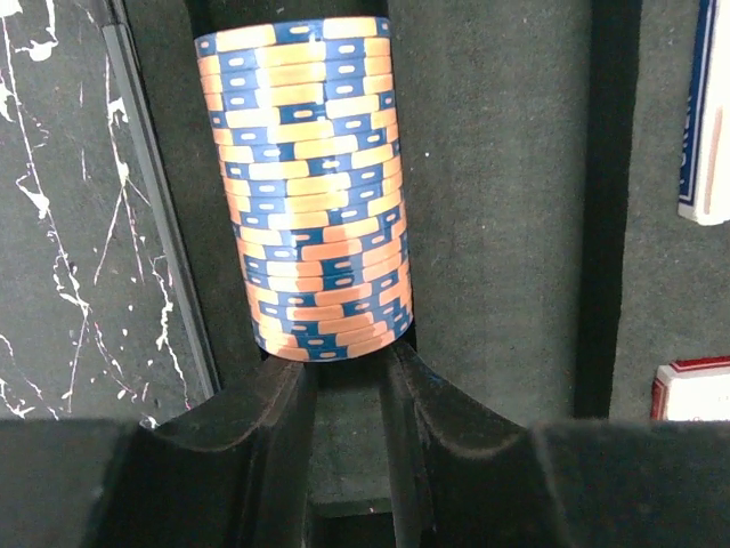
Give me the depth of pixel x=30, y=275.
169 mm or so.

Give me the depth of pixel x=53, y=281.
170 mm or so.

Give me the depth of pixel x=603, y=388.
138 mm or so.

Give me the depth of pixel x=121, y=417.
192 mm or so.

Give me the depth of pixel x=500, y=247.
139 mm or so.

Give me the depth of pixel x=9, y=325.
176 mm or so.

